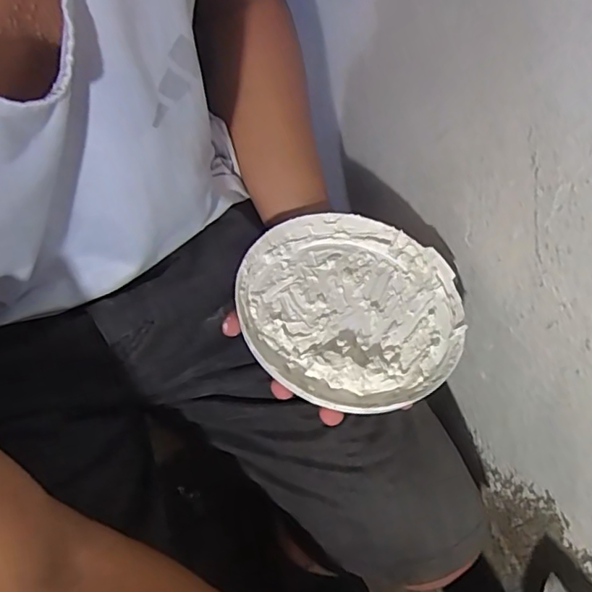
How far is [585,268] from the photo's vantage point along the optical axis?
0.322 m

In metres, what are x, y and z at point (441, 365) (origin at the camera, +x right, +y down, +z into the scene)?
(0.107, 0.051, 0.404)

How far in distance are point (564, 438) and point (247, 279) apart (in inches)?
9.89

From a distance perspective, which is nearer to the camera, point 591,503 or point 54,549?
point 54,549

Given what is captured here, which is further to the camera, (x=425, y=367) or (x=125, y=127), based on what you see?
(x=425, y=367)

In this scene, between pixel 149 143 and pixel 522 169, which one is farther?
pixel 522 169

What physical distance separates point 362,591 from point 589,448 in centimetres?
60.9

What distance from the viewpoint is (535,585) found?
0.451 meters

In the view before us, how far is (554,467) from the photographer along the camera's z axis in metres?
0.400

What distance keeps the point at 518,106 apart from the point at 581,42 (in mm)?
63

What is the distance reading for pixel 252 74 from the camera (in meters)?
0.474

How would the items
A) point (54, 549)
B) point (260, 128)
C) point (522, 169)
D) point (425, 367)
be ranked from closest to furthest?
point (54, 549) < point (522, 169) < point (425, 367) < point (260, 128)

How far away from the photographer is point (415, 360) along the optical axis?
41.1 centimetres

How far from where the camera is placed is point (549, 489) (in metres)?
0.411

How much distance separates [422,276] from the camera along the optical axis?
1.494ft

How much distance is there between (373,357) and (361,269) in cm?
8.9

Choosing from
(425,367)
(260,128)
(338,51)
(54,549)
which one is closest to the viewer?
(54,549)

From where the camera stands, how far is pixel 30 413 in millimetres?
386

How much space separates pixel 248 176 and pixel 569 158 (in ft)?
0.899

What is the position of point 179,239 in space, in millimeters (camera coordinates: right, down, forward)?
(-87, -42, 413)

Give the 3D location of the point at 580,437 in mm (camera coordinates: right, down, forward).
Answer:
(186, 93, 362)

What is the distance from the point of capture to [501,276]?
1.373 feet

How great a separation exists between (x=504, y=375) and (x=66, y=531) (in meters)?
0.333
